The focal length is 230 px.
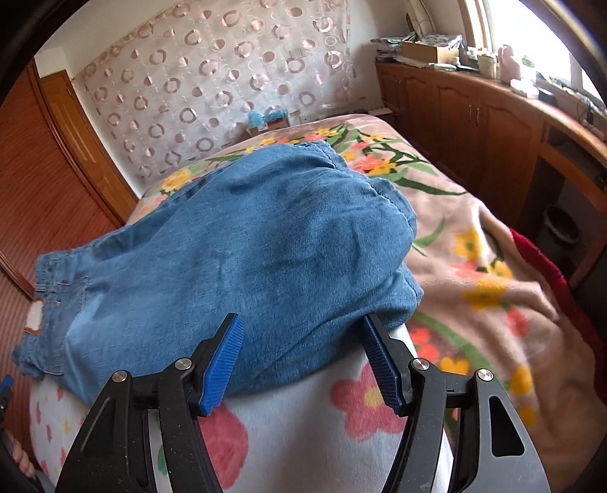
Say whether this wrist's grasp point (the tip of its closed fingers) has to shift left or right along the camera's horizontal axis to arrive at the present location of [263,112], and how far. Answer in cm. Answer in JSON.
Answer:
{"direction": "left", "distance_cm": 31.2}

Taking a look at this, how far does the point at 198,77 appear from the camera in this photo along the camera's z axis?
1247 millimetres

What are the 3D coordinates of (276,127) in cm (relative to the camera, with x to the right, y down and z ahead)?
(-19.0, -90.7, 148.7)

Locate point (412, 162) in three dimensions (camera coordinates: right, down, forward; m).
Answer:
(0.353, -0.306, 0.668)

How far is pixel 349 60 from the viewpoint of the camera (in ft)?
4.28

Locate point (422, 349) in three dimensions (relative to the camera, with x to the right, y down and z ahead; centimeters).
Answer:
(19.7, 15.2, 33.6)

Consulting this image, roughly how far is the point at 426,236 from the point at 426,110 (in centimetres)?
117.9

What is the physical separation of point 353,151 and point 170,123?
1568mm

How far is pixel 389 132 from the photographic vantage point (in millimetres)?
888

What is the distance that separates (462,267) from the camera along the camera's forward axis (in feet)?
1.30

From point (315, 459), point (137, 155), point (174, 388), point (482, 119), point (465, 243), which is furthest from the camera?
point (137, 155)

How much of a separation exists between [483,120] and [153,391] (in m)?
1.28

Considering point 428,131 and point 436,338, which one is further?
point 428,131

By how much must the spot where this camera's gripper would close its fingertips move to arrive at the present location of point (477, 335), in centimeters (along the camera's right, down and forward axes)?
(29.6, 9.8, 17.8)

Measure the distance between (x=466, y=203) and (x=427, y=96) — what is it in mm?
1040

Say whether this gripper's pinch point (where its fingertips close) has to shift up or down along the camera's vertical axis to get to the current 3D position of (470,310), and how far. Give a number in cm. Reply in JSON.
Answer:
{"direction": "down", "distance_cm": 5.7}

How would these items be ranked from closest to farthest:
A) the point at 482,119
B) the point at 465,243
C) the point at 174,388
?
the point at 174,388
the point at 465,243
the point at 482,119

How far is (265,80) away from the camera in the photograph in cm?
138.7

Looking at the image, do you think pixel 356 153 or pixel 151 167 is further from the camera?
pixel 151 167

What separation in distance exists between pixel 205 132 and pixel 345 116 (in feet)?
3.74

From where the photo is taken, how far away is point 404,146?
76.1cm

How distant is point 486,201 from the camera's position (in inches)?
36.77

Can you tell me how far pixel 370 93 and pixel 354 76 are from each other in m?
0.20

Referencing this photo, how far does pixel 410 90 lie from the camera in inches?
45.12

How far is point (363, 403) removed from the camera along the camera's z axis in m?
0.13

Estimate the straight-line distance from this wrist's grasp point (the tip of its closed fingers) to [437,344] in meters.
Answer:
0.32

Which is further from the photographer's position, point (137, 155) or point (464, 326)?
point (137, 155)
